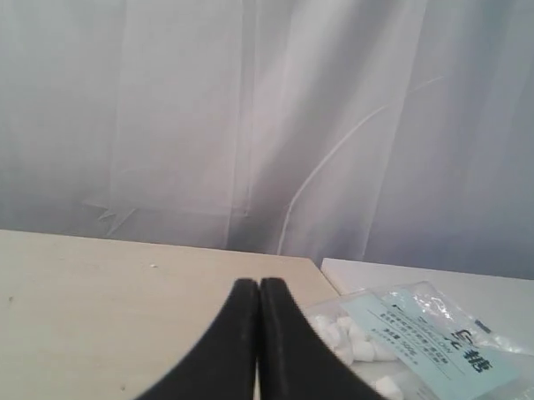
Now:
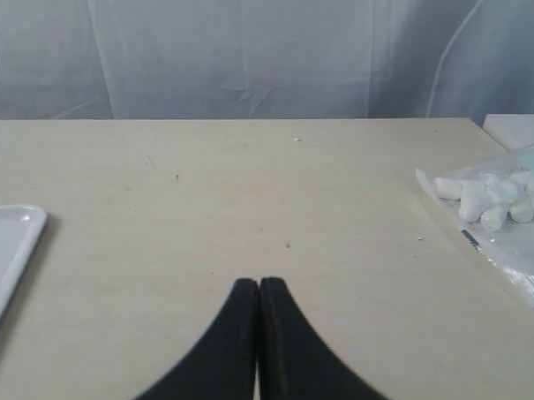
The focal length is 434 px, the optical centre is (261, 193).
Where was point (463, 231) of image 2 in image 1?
hidden
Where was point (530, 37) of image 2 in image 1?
[359, 198]
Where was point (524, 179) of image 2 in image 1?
[347, 324]
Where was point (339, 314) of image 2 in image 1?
out of view
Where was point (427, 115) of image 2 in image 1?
[278, 251]
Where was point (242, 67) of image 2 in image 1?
[108, 186]
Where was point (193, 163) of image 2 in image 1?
[33, 284]
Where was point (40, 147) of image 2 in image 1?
out of view
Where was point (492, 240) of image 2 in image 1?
hidden
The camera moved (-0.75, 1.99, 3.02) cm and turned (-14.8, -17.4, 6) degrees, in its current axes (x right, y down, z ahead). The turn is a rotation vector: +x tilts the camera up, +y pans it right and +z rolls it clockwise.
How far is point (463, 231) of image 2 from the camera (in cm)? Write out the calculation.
Match in image 1: hidden, so can't triangulate
Depth by eye ≈ 42.8 cm
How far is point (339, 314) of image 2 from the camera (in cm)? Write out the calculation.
Match in image 1: out of view, so can't triangulate
Depth by eye ≈ 34.5 cm
